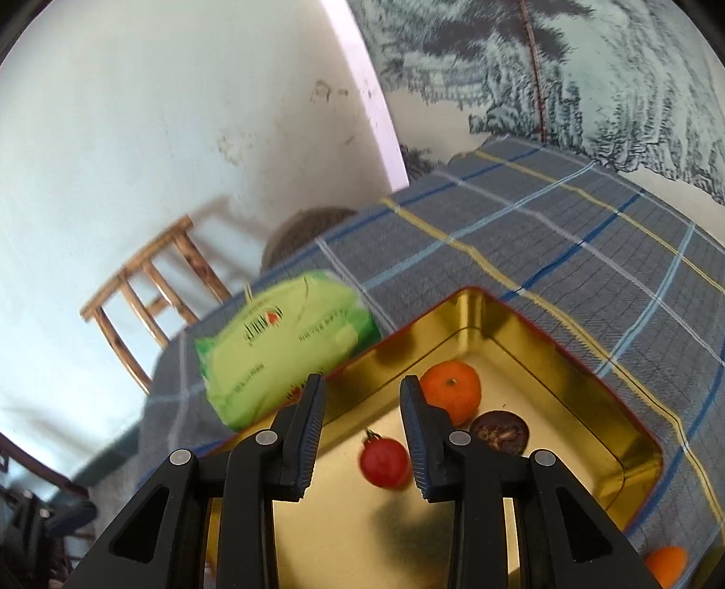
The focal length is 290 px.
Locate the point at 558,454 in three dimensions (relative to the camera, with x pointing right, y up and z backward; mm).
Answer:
(124, -99, -130)

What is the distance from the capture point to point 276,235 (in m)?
0.845

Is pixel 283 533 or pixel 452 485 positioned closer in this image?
pixel 452 485

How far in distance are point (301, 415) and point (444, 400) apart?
9.4 cm

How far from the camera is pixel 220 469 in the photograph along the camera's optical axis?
0.209 feet

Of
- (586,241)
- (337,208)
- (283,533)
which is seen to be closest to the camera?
(283,533)

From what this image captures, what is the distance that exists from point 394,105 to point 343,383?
2.789 feet

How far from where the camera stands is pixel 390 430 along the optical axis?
181 millimetres

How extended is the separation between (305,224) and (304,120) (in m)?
0.330

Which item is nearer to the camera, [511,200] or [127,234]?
[511,200]

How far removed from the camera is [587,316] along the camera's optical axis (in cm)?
18.4

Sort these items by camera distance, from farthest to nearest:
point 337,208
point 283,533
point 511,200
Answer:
point 337,208 → point 511,200 → point 283,533

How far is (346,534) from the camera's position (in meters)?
0.136

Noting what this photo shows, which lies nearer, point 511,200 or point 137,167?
point 511,200

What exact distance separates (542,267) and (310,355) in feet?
0.725

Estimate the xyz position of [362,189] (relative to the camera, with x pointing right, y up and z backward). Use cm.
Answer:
(0.0, 36.8, -96.6)

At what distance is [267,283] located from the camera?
33.9cm

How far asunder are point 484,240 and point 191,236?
0.788m

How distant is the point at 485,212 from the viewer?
0.319 meters

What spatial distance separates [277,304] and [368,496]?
0.476ft

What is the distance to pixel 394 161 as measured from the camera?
0.931m

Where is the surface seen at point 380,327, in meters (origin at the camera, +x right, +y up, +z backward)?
(0.015, -0.028, -0.243)

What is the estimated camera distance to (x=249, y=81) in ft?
1.968
